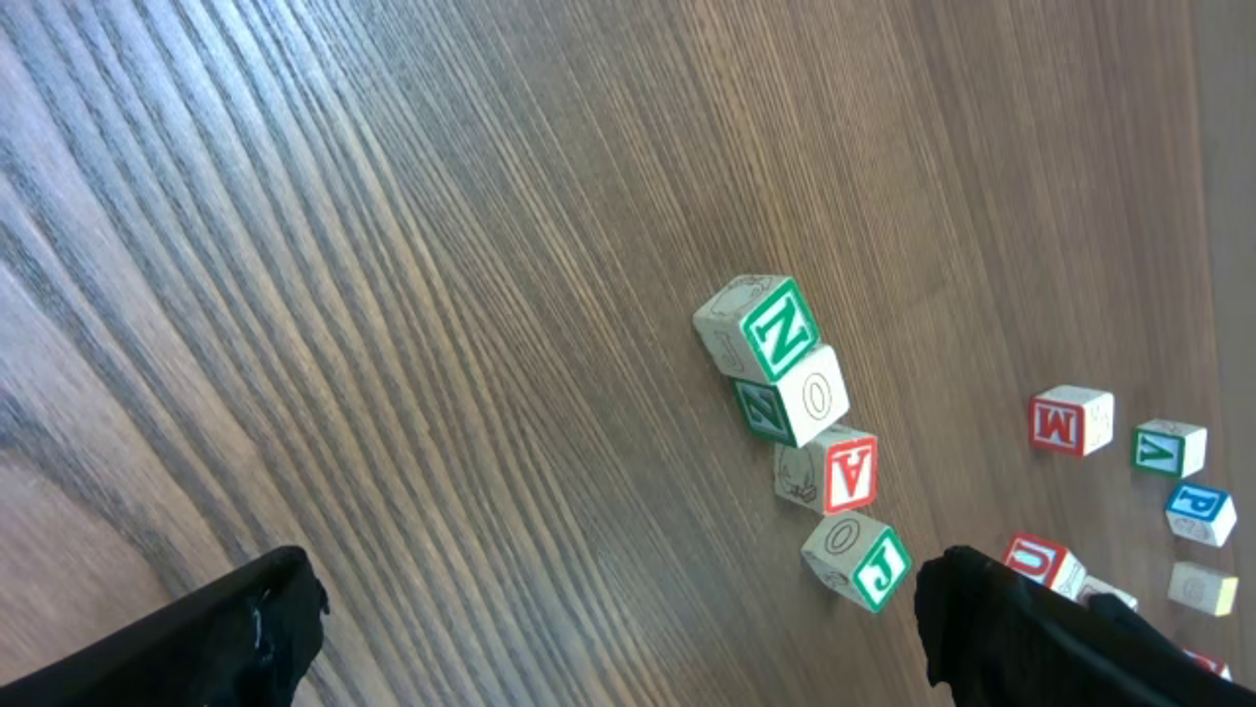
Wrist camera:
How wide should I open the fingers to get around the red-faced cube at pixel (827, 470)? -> That'd be about 0.041 m.
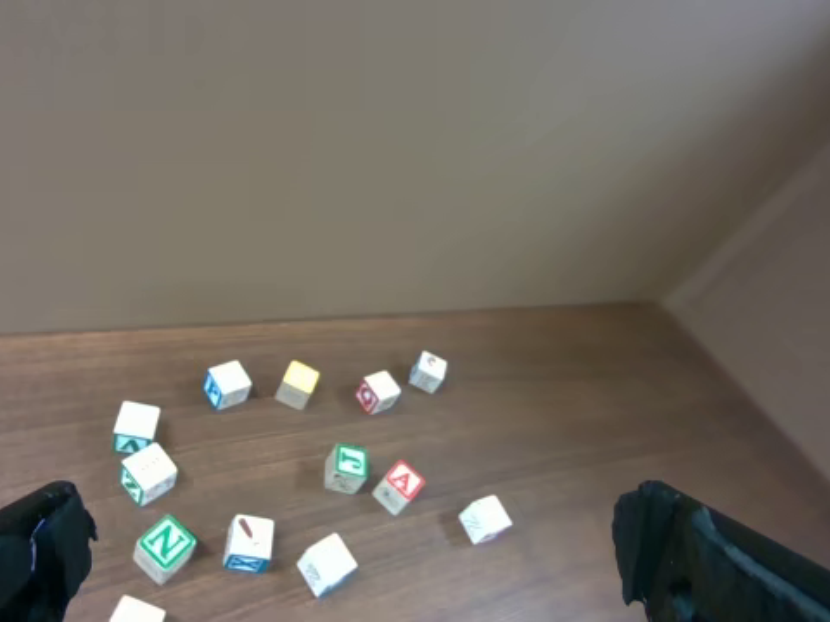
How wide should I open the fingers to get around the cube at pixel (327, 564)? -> That'd be about 0.039 m.
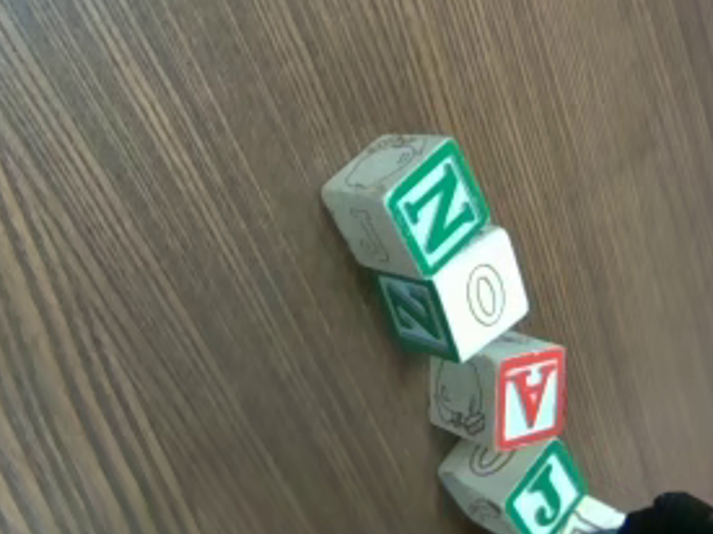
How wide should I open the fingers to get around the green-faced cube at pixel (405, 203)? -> That'd be about 0.040 m.
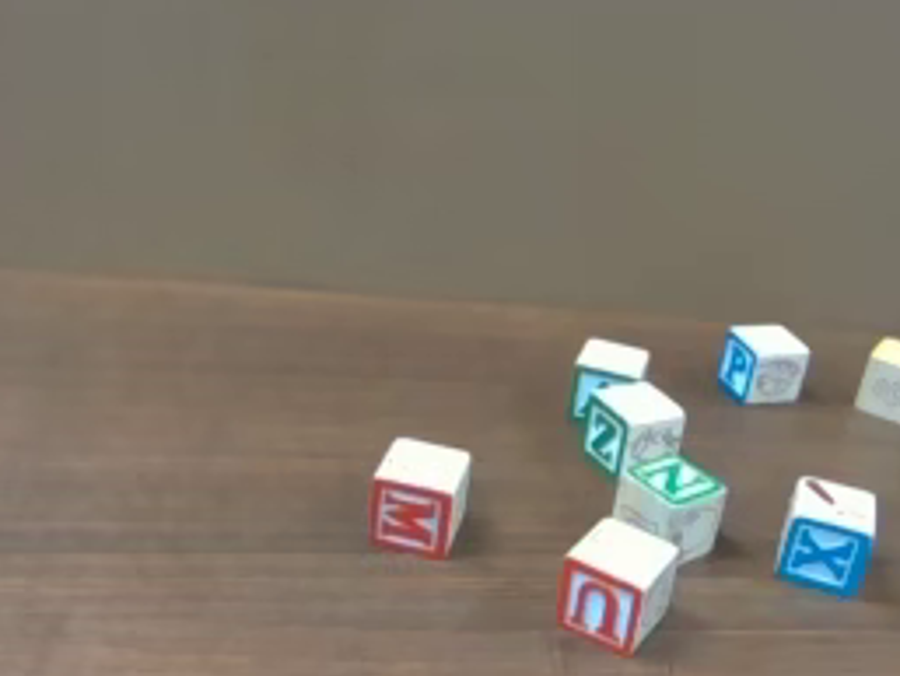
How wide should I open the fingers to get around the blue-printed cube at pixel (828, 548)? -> That'd be about 0.033 m.
